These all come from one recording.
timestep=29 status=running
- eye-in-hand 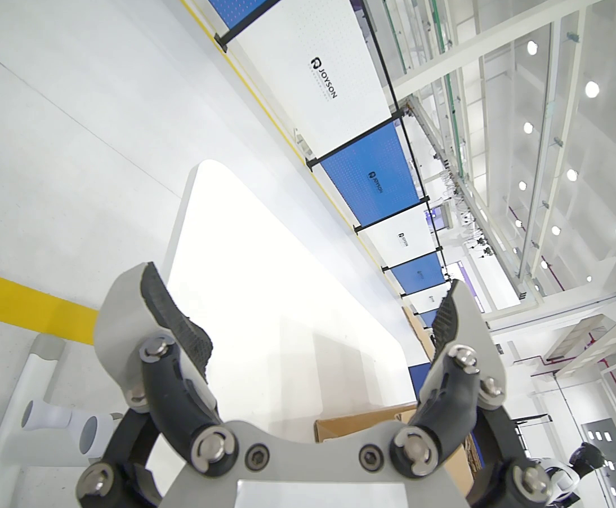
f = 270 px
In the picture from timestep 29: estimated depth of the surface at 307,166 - 3.1m
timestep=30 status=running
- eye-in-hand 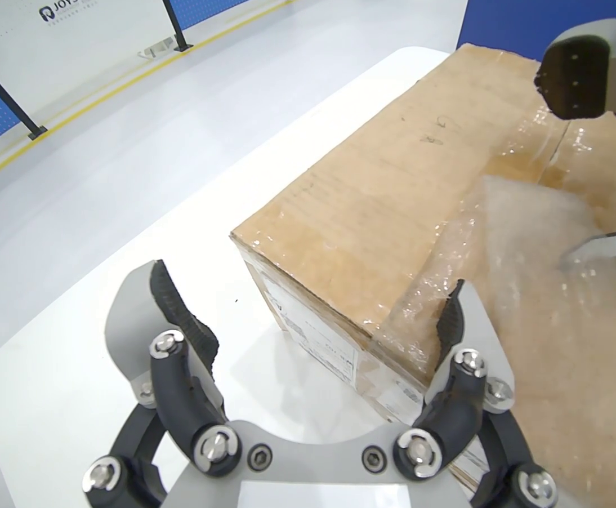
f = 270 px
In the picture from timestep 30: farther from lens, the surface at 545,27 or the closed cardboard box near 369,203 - the surface at 545,27
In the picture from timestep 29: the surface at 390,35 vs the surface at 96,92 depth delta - 3.5m
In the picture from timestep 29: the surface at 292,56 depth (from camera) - 2.3m
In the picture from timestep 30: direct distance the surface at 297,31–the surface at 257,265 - 3.0m
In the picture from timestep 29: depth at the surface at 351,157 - 3.2m
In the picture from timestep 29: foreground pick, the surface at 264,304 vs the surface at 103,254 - the surface at 264,304
